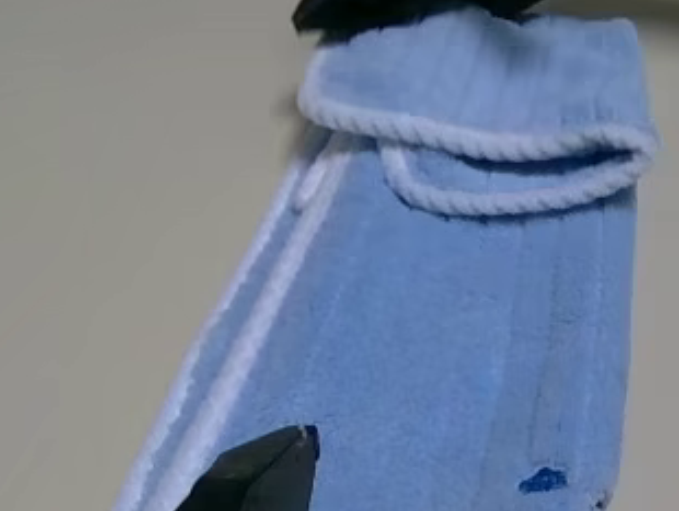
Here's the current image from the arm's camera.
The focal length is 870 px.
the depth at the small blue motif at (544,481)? roughly 186 millimeters
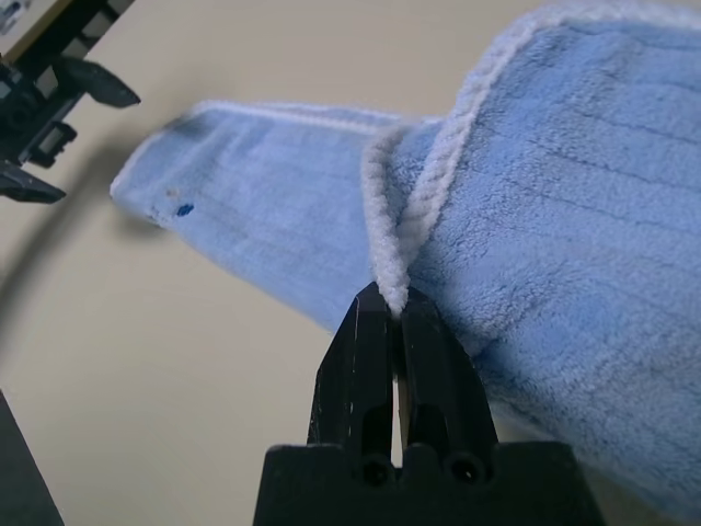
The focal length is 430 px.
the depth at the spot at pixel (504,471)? roughly 63 millimeters
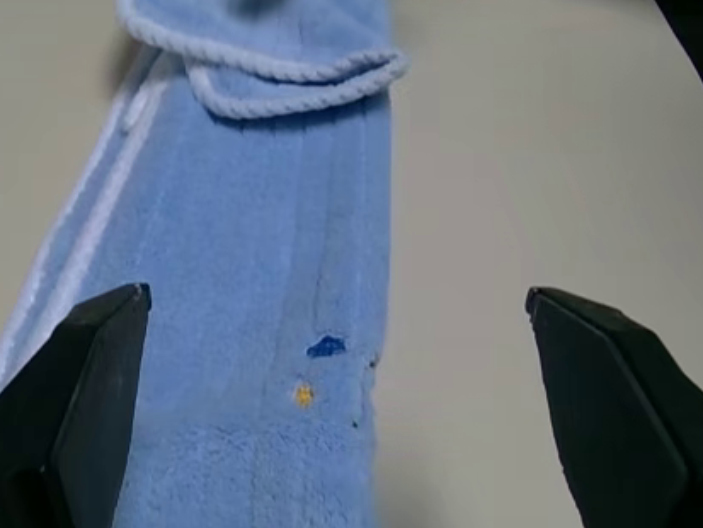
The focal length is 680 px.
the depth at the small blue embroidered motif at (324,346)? roughly 194 millimeters
